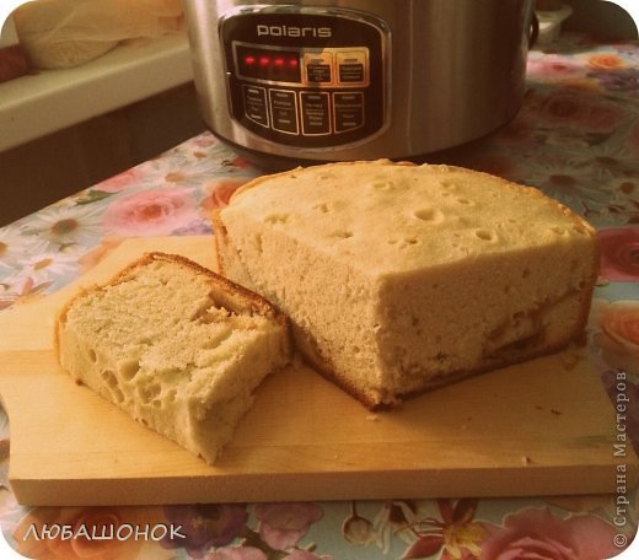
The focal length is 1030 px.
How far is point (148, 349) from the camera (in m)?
0.629
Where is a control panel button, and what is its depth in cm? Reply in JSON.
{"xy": [284, 111], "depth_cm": 76.4}
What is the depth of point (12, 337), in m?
0.684
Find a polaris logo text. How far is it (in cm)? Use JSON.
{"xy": [294, 31], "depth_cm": 72.9}
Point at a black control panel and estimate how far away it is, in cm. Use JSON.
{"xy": [306, 75], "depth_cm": 74.3}
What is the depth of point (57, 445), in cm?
61.5
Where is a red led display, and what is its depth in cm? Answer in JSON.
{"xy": [268, 64], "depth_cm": 75.1}
